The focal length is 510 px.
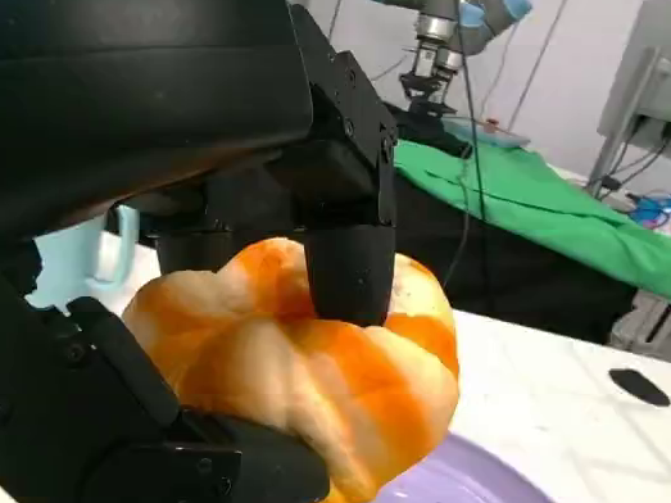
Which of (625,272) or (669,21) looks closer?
(625,272)

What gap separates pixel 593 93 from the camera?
188.5 cm

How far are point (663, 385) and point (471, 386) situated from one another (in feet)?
0.867

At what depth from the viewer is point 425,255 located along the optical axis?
712mm

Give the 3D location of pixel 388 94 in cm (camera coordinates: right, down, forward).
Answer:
(18.8, -56.8, 185.4)

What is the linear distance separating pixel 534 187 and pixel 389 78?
3.718ft

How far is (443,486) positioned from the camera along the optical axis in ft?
0.913

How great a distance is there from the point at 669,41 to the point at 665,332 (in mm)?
758

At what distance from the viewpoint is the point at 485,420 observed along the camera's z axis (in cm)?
37.7

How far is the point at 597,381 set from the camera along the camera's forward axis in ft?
1.621

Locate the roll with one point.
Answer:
(303,393)

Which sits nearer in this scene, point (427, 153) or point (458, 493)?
point (458, 493)

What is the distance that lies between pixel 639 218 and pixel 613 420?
2.572 ft

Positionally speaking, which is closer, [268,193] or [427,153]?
[268,193]

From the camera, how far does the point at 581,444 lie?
0.384 m

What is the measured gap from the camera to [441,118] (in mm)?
1250

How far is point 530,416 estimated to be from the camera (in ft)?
1.311

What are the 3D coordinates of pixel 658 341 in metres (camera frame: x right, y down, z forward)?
(0.486, 0.137, 0.762)
